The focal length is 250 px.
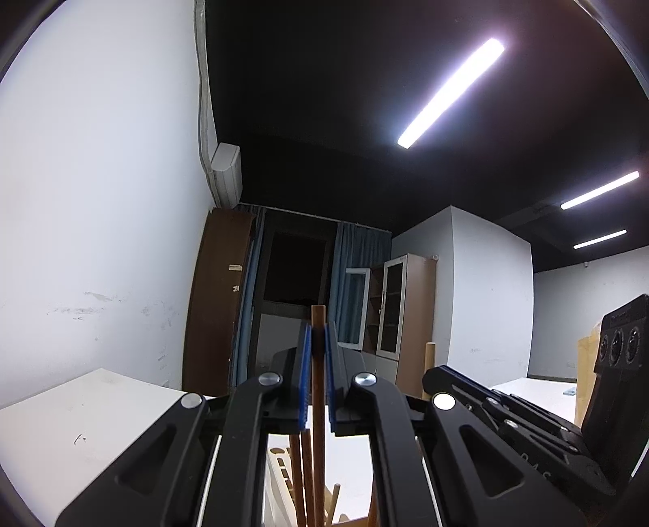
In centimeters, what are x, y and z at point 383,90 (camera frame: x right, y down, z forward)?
(47.5, -138.9, 148.9)

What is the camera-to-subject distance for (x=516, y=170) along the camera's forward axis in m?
1.819

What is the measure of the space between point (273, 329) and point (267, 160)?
224.7 cm

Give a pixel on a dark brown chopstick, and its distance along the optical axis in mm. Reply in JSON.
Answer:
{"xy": [319, 365], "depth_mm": 109}

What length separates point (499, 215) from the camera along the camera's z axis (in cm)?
247.9

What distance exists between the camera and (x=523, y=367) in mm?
2240

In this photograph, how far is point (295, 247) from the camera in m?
3.543

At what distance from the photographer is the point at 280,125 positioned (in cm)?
199.6

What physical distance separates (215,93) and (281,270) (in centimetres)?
248.6

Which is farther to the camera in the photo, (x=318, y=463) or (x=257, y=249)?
(x=257, y=249)

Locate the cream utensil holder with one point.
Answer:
(280, 487)

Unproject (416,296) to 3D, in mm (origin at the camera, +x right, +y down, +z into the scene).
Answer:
(938, 237, 2335)

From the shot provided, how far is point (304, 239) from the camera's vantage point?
3584 mm

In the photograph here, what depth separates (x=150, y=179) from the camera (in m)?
0.962

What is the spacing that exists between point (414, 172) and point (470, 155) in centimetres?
66.7

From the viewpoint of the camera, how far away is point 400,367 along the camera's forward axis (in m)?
2.171

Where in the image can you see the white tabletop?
(102, 414)

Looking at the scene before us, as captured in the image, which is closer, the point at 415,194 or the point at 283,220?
the point at 415,194

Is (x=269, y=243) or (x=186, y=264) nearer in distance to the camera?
(x=186, y=264)

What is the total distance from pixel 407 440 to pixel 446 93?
5.688ft
